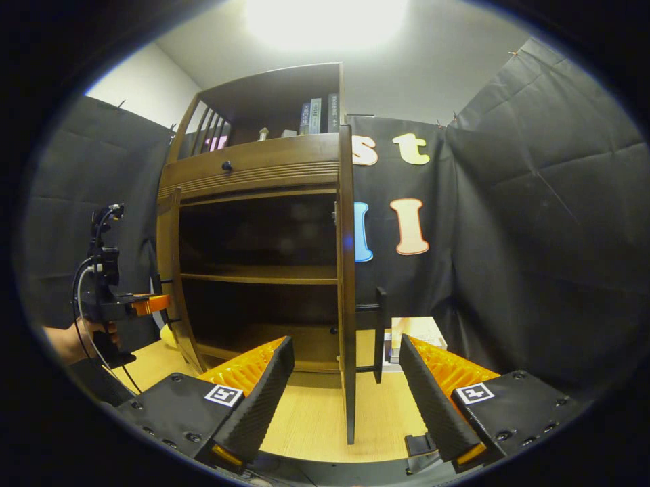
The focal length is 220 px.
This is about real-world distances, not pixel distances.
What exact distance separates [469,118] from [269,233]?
43.5cm

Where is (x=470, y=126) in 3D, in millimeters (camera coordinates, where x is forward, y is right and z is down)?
(281, 263, -254)

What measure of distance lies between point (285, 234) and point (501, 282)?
0.312m

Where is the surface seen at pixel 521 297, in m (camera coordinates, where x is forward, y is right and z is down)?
(0.176, 0.238, 0.076)

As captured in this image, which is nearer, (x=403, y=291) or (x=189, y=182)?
(x=189, y=182)

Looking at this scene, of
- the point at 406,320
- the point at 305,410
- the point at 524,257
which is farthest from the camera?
the point at 406,320

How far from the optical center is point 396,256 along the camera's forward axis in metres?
0.364

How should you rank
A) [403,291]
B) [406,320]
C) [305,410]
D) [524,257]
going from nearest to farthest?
1. [305,410]
2. [524,257]
3. [406,320]
4. [403,291]

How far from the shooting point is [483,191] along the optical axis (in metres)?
0.268

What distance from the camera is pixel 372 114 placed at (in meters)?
0.452

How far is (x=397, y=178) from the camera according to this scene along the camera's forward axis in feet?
1.254

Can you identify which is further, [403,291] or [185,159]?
[403,291]

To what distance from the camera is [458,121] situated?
326mm

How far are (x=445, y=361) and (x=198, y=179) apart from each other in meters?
0.238

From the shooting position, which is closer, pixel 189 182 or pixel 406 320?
pixel 189 182

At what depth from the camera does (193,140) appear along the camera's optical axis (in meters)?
0.223

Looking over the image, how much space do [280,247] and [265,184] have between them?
149 mm

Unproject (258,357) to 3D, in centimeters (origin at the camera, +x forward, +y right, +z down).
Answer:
(10.3, -3.9, 7.3)

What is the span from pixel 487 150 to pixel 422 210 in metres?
0.176

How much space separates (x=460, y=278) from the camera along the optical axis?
31.4 centimetres

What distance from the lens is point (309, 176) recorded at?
159 millimetres

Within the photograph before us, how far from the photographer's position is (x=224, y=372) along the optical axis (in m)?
0.081

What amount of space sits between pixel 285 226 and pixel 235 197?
131 mm
